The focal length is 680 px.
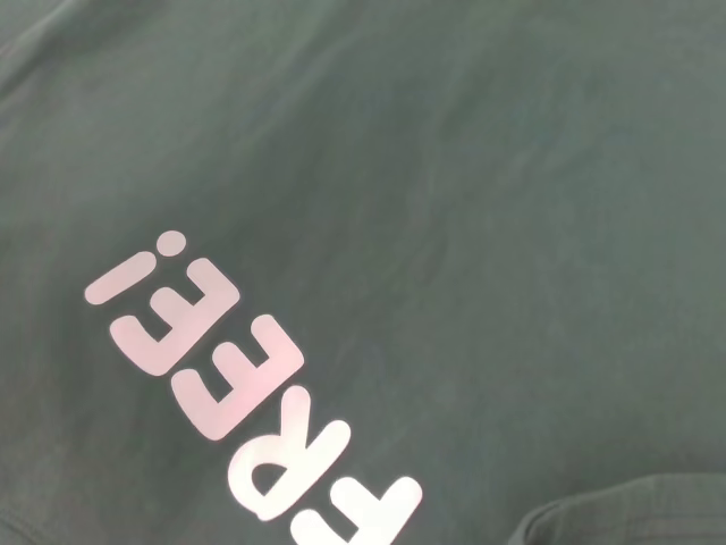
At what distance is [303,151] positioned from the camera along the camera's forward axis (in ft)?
1.136

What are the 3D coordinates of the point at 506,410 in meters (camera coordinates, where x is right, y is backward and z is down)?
(0.056, -0.285, 0.056)

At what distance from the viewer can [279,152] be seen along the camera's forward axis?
1.138ft

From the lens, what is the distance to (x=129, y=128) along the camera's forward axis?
14.17 inches

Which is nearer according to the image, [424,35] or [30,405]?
[30,405]

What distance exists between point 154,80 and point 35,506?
220mm

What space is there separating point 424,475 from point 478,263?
9.7cm

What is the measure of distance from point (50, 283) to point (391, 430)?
174mm

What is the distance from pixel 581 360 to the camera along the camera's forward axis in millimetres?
292

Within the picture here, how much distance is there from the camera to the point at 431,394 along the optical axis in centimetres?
29.0

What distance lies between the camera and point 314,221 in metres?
0.328

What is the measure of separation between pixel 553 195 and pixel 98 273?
217 millimetres

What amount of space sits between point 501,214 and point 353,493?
0.471 feet

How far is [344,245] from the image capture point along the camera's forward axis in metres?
0.322

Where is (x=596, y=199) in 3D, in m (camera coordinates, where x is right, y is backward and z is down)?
(0.106, -0.325, -0.036)

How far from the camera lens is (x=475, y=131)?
346 mm

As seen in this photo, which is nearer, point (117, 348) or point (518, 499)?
point (518, 499)

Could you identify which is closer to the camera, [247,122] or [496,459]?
[496,459]

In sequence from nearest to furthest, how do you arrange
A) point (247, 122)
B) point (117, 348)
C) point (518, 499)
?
point (518, 499)
point (117, 348)
point (247, 122)

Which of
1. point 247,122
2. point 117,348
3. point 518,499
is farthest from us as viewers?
point 247,122

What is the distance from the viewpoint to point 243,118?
0.358 meters

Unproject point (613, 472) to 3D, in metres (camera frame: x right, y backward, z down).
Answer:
(0.095, -0.272, 0.077)

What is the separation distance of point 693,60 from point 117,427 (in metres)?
0.330
